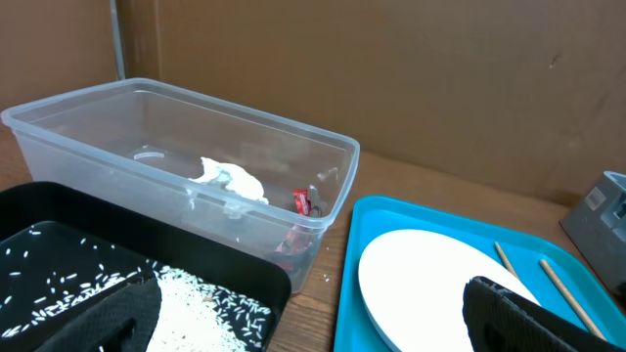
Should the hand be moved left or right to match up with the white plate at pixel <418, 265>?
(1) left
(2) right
2
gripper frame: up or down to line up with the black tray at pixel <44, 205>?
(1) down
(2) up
1
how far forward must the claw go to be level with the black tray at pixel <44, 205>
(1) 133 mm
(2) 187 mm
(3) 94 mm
2
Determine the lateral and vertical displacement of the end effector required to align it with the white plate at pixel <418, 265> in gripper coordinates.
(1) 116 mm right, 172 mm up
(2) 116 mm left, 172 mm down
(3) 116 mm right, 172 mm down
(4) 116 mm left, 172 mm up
3
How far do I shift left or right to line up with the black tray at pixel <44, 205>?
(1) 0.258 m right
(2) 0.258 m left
2
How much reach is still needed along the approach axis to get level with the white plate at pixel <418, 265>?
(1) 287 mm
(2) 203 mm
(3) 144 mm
2
